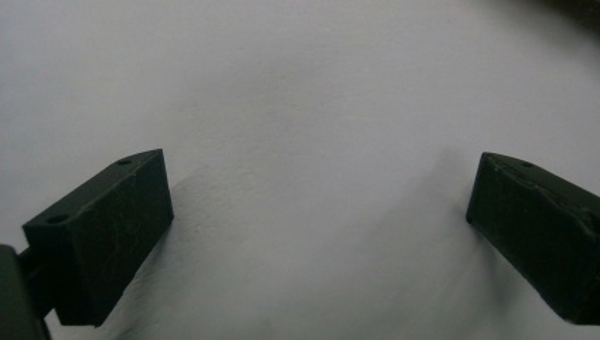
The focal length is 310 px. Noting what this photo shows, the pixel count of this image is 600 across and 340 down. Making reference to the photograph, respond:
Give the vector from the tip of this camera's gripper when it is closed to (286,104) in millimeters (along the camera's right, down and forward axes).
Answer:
(-15, -27, 3)

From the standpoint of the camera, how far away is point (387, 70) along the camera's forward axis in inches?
4.84

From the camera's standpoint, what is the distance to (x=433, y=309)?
87 millimetres

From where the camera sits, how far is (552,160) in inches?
4.27

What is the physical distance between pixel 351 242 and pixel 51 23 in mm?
149

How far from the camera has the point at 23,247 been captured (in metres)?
0.092

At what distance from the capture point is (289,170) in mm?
104

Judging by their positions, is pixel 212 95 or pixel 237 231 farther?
pixel 212 95

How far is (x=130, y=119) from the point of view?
0.110 meters

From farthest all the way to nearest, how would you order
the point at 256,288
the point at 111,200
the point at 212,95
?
1. the point at 212,95
2. the point at 256,288
3. the point at 111,200

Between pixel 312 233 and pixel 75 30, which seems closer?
pixel 312 233

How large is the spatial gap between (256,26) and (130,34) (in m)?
0.052

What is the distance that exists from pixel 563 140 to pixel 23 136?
7.61 inches

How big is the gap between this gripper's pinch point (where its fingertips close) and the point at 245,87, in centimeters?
4.6

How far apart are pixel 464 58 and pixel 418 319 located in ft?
0.339

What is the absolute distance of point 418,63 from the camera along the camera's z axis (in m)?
0.125

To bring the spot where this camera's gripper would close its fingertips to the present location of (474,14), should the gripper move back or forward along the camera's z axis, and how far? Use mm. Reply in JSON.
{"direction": "forward", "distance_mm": 25}

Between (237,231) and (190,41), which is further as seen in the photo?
(190,41)

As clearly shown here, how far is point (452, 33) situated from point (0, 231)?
0.590ft

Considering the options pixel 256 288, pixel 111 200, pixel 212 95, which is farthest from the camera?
pixel 212 95

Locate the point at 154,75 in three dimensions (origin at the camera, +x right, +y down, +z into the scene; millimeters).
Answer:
(-56, -36, 118)

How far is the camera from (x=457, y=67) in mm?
125

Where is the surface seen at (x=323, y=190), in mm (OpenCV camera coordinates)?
(8, 7, 101)

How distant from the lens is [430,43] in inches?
5.10

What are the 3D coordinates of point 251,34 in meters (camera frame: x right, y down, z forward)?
(-0.020, -0.057, 0.128)

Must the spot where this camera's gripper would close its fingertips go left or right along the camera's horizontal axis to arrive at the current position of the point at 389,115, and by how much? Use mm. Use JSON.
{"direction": "right", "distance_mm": 23}

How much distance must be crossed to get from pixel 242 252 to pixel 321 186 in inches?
1.29
